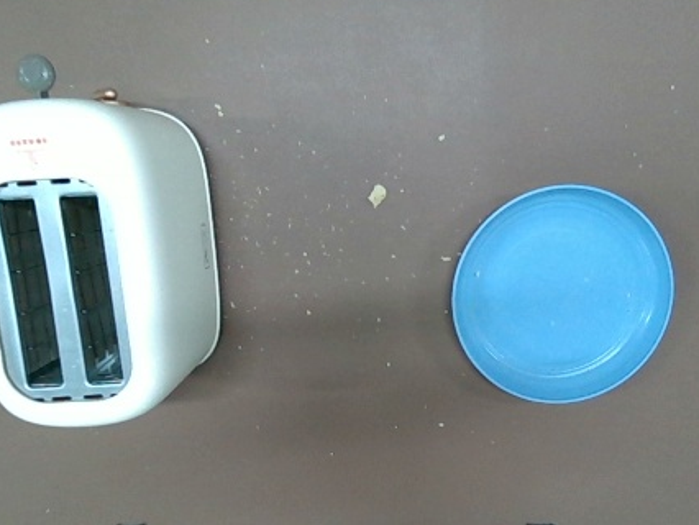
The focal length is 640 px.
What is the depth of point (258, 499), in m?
0.627
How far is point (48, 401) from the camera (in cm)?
43.6
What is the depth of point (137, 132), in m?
0.423
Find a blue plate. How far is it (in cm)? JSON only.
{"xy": [561, 299], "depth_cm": 58.3}
